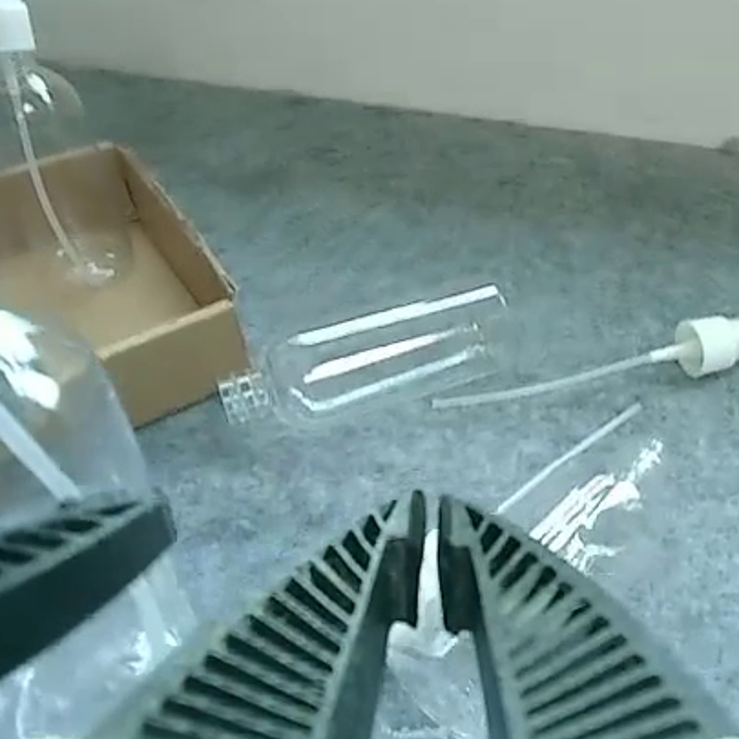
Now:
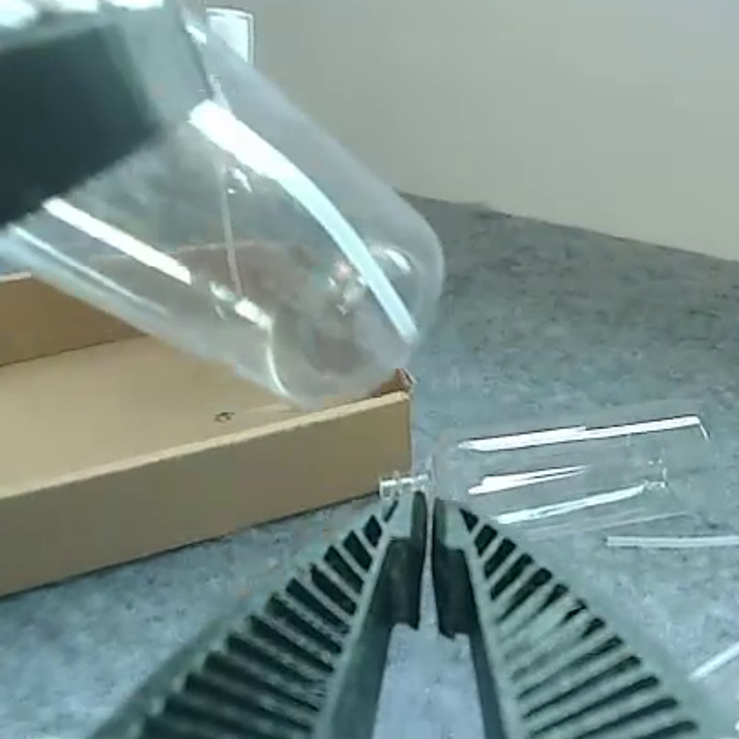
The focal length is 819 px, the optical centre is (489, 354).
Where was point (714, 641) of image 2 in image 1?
[525, 472]
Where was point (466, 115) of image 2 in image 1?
out of view
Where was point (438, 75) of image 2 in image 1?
out of view
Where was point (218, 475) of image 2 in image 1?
hidden
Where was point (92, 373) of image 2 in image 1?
out of view
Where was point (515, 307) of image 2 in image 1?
[336, 196]
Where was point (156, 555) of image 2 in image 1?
hidden
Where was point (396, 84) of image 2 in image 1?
out of view
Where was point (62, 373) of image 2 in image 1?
out of view
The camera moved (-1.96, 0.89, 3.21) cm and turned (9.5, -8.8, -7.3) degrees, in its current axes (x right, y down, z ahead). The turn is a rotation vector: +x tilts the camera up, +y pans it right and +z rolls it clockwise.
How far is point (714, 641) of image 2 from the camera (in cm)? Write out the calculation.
In image 1: (525, 472)
Lens distortion: small
Without the rotation = (525, 472) rotated by (-9.5, 8.8, 7.3) degrees = (632, 631)
Shift in x = 632 - 714 = -82 px
Pixels from centre = 632 - 489 = 143 px
Depth = (focal length * move right - pixels from centre * move ahead) / shift = (819 * (-1.96) - 143 * 3.21) / (-82) = (-1605.24 - 459.03) / (-82) = -2064.27 / (-82) = 25.2 cm
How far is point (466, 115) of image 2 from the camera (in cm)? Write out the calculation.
In image 1: out of view, so can't triangulate
Depth: about 49.5 cm
